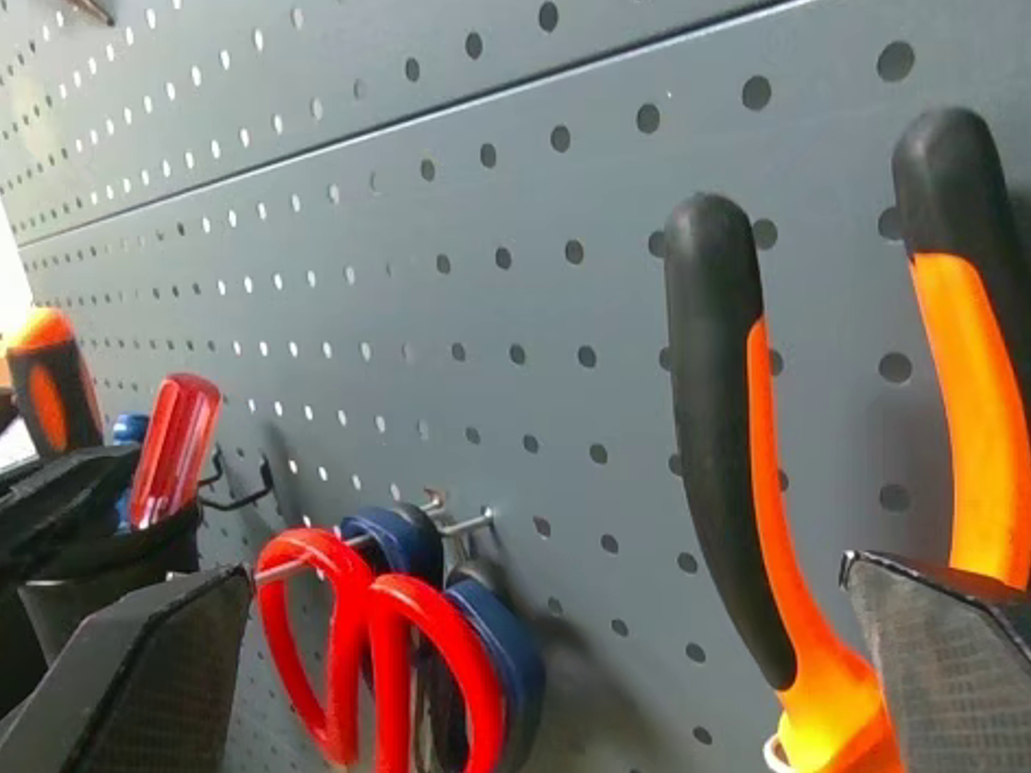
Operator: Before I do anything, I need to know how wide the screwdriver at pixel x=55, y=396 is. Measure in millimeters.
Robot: 24 millimeters
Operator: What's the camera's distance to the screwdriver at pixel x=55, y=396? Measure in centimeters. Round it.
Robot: 29 centimeters
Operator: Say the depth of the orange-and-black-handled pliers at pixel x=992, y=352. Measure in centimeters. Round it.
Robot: 13 centimeters
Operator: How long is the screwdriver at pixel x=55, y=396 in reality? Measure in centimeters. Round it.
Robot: 5 centimeters
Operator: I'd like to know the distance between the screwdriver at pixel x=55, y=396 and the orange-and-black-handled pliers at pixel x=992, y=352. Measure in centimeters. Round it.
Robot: 28 centimeters
